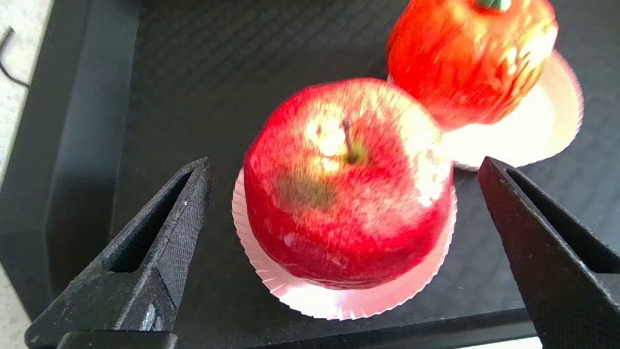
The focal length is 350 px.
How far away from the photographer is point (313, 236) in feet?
0.31

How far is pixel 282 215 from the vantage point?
0.10 meters

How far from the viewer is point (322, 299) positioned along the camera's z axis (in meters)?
0.14

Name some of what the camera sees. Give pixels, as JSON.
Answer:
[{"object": "black tray", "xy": [101, 91]}, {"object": "apple", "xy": [344, 183]}, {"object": "bumpy orange-red fruit", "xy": [471, 51]}]

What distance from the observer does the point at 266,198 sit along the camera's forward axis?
10.0 centimetres

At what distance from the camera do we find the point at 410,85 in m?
0.16

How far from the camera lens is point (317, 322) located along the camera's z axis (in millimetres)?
156

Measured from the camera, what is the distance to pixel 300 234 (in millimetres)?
96
